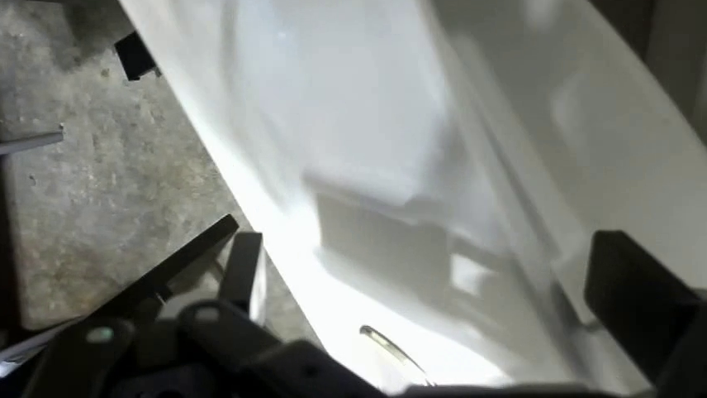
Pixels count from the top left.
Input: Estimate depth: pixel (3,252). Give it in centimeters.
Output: From where the picture was taken, pixel (3,252) is about 148.6 centimeters away.
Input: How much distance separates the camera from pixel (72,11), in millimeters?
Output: The depth of pixel (72,11) is 1260 millimeters.
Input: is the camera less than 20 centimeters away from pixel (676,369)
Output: Yes
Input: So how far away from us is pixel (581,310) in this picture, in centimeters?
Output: Pixel (581,310) lies at roughly 17.4 centimeters from the camera.
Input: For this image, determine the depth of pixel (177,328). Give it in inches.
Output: Pixel (177,328) is at a depth of 4.4 inches.
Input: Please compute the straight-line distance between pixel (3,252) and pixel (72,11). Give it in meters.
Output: Taking depth into account, pixel (3,252) and pixel (72,11) are 0.647 meters apart.
